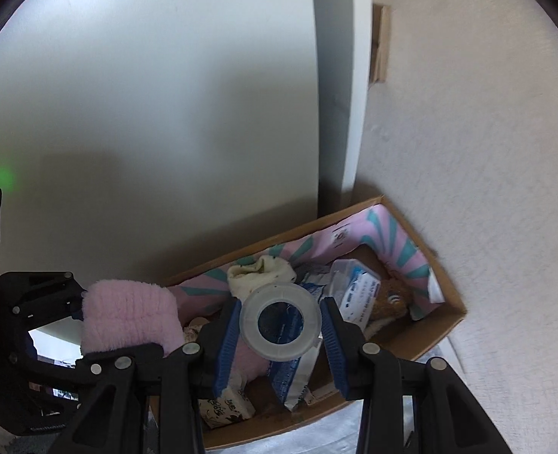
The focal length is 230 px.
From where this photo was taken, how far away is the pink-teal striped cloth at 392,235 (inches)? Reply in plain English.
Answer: About 9.8 inches from the camera.
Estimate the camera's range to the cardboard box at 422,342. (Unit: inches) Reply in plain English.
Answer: That's 6.6 inches.
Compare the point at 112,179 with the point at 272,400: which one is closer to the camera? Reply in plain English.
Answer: The closer one is the point at 112,179.
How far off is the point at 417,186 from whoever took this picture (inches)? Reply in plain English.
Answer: It's about 7.8 inches away.
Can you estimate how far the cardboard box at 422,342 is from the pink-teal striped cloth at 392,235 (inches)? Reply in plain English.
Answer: Somewhere around 4.9 inches.
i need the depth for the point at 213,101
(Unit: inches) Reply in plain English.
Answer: I'd say 5.7 inches.
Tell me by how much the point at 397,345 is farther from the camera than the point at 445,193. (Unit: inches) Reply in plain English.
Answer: Around 1.4 inches deeper.
